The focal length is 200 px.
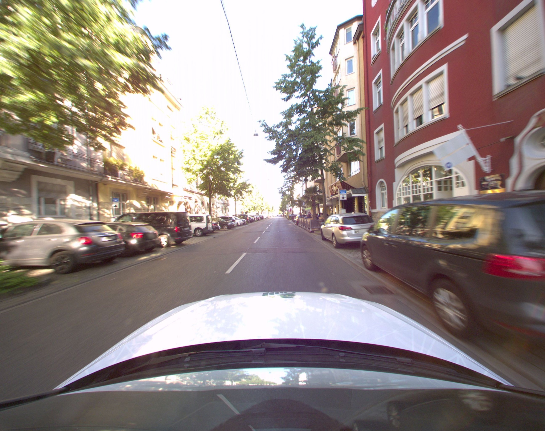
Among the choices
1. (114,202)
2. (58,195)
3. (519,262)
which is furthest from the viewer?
(114,202)

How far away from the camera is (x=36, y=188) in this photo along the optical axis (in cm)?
1057

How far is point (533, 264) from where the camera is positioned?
189 cm

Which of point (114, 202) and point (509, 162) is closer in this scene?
point (509, 162)

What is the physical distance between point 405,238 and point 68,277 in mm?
8317

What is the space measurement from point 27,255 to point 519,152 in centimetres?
1490

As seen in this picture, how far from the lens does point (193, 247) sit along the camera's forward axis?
34.9 feet

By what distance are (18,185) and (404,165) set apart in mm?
19808

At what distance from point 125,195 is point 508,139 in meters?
22.4

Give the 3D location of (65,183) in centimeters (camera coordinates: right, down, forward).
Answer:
(-1242, -177, 1199)

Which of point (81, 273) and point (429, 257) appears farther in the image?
point (81, 273)

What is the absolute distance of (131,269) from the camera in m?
6.35

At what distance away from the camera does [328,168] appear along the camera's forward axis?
15.6 metres

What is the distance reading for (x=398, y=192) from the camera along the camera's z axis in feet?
40.2

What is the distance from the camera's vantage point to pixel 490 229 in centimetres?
209

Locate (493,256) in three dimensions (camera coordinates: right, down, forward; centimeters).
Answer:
(218, 41, 205)

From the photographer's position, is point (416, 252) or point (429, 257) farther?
point (416, 252)

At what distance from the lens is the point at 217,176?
20819 mm

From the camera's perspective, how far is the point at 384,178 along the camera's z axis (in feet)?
45.2

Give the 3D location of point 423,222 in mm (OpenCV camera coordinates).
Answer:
(2252, 127, 3129)

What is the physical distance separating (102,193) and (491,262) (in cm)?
1925

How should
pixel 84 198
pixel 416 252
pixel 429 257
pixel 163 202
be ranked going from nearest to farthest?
pixel 429 257 → pixel 416 252 → pixel 84 198 → pixel 163 202

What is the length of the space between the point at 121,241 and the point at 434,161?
13.4m
